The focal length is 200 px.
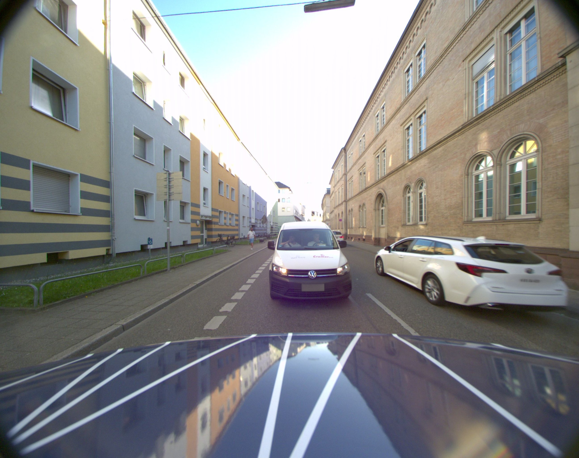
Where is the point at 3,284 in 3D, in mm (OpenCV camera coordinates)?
(-7085, 1311, 5020)

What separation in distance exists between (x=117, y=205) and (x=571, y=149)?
560 inches

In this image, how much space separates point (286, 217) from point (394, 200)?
2046 inches

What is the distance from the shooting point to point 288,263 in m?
4.28

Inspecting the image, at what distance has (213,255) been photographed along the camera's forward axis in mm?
11566

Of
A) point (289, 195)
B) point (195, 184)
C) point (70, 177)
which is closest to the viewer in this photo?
point (70, 177)

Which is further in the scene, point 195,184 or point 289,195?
point 289,195

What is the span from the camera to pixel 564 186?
17.9 ft

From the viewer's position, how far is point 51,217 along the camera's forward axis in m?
5.91

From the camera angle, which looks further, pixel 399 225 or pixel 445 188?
pixel 399 225

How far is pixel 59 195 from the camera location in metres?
6.37

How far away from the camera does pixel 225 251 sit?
13.9 m

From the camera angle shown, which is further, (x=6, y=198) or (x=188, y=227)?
(x=188, y=227)

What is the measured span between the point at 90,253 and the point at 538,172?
14569 mm

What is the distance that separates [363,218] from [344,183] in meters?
10.2

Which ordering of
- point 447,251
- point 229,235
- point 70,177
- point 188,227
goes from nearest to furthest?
point 447,251 < point 70,177 < point 188,227 < point 229,235

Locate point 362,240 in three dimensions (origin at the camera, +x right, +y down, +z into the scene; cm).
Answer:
(819, 104, 2321)

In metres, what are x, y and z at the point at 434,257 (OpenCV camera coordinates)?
(3.42, 0.61, 4.85)

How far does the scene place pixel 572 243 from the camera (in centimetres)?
498

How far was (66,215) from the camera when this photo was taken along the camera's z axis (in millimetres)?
6560

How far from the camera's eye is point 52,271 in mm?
6070

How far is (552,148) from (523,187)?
4.28 feet

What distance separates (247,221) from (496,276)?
85.3 feet
